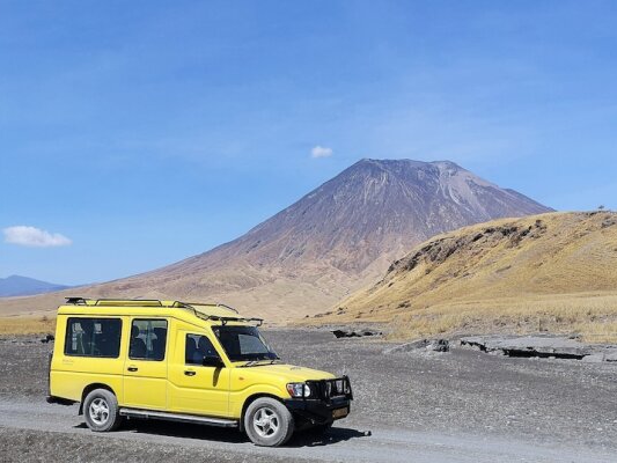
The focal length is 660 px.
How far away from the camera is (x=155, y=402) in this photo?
11.3 m

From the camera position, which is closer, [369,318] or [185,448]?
[185,448]

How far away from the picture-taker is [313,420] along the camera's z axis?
10.5 meters

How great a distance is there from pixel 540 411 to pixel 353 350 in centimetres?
2199

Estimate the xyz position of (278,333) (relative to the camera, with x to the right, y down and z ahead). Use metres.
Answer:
(-2.87, 9.75, 63.17)

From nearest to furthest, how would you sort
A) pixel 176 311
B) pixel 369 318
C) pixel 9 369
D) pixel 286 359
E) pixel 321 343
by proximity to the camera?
pixel 176 311, pixel 9 369, pixel 286 359, pixel 321 343, pixel 369 318

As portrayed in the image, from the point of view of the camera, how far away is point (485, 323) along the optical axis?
160ft

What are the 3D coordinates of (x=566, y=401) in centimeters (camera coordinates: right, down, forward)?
(665, 437, 1726)

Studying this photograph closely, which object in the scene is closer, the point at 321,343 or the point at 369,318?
the point at 321,343

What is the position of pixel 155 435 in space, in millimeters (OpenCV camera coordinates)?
(-2616, 3498, 11324)

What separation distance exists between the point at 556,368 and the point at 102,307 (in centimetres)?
2003

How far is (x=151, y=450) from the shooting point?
9845mm

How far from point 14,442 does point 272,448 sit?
4.11 metres

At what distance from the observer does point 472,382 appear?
69.7ft

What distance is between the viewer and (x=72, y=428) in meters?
11.8

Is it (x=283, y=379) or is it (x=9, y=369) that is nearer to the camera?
(x=283, y=379)

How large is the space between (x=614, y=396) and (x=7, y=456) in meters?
15.5

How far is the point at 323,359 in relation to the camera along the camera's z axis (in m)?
29.8

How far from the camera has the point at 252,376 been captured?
419 inches

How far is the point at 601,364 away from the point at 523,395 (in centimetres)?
1149

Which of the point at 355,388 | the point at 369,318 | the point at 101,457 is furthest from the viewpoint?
the point at 369,318

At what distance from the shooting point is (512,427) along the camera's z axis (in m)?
13.2

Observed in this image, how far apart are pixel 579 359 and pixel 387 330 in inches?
1105
